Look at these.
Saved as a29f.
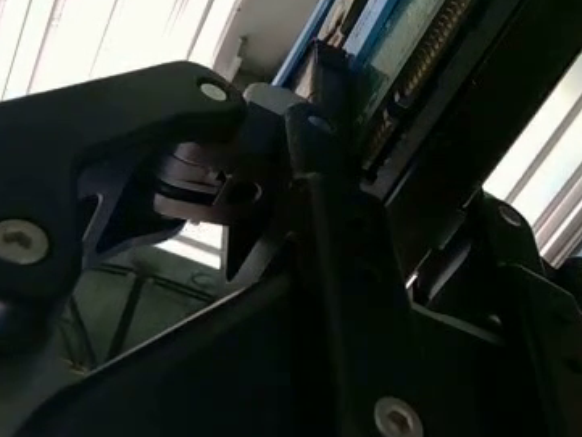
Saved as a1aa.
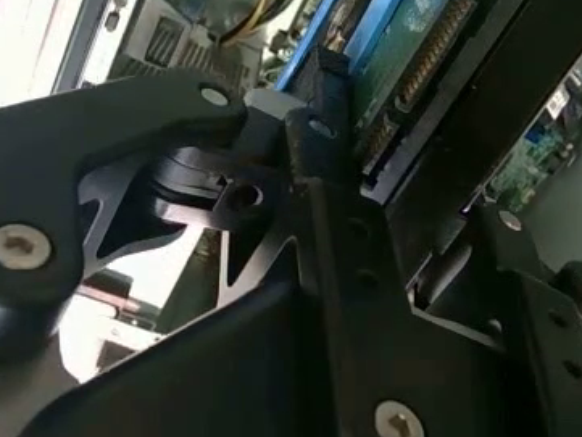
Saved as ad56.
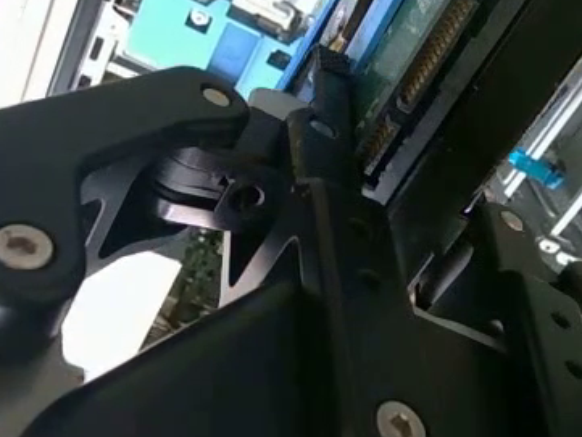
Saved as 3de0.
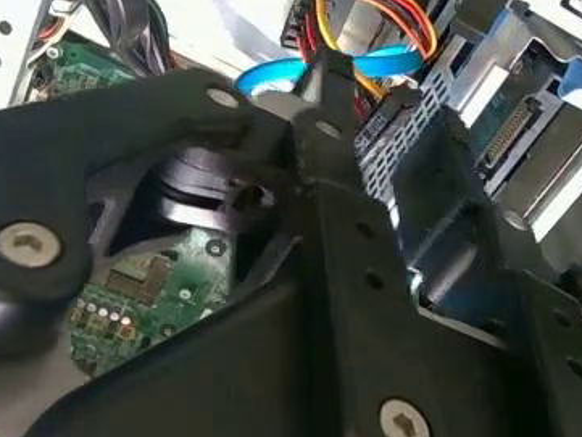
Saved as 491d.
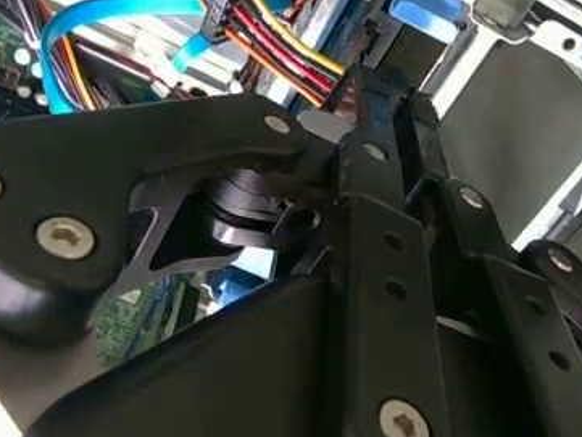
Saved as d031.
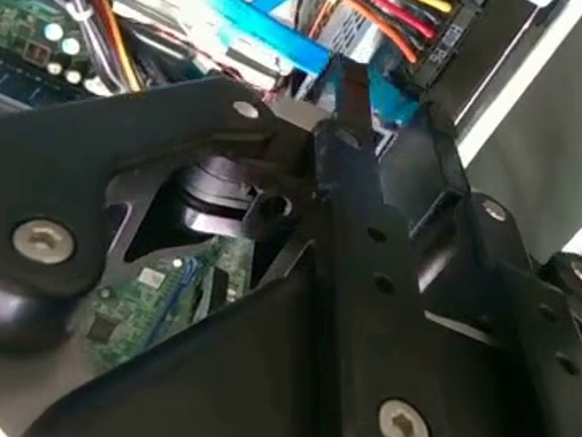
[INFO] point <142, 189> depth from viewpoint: 4 inches
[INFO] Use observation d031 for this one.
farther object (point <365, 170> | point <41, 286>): point <365, 170>
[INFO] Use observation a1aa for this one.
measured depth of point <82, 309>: 16 inches
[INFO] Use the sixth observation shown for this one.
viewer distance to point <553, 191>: 9 inches
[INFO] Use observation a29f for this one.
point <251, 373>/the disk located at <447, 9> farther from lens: the disk located at <447, 9>
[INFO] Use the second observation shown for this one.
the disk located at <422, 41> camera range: 5 inches
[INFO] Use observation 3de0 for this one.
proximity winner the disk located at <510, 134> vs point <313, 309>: point <313, 309>
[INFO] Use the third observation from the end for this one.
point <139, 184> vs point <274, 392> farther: point <139, 184>
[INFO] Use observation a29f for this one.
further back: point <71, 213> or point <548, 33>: point <548, 33>
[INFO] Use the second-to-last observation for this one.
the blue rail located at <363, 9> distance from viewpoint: 6 inches
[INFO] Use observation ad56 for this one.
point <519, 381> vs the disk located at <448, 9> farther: the disk located at <448, 9>
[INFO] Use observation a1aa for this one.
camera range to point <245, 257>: 4 inches
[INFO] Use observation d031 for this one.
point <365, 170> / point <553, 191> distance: 6 inches
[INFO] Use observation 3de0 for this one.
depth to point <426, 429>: 3 inches
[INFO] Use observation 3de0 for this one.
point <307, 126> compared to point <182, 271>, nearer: point <307, 126>
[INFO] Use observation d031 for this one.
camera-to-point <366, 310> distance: 3 inches
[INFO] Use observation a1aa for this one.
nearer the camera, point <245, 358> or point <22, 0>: point <245, 358>
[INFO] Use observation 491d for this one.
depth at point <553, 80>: 9 inches
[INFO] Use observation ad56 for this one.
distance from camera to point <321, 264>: 3 inches
